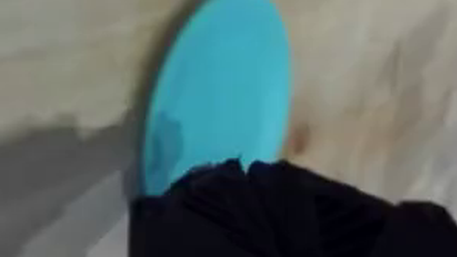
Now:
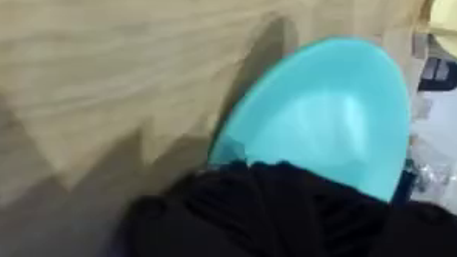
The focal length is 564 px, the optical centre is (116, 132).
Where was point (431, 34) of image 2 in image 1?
out of view
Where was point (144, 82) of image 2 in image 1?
[33, 40]
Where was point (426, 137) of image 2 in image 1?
out of view
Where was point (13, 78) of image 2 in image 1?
out of view
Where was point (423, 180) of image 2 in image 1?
out of view
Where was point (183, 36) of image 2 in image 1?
out of view
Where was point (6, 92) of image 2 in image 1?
out of view
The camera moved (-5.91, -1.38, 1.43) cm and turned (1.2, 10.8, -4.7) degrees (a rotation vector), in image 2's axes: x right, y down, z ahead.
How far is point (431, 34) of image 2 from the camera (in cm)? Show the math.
In image 1: out of view, so can't triangulate
Depth by eye ≈ 70.1 cm
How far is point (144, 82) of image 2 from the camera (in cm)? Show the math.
In image 1: (33, 40)
Lens distortion: small
Corrected for the turn = (33, 40) rotated by (-1.2, -10.8, 4.7) degrees = (-72, 37)
Shift in x = -72 − 144 = -216 px
Pixels from centre = -72 − 116 = -188 px
Depth = (focal length × move right − pixels from centre × move ahead) ÷ shift = (564 × (-5.91) − (-188) × 1.43) ÷ (-216) = (-3333.24 − (-268.84)) ÷ (-216) = -3064.4 ÷ (-216) = 14.2 cm
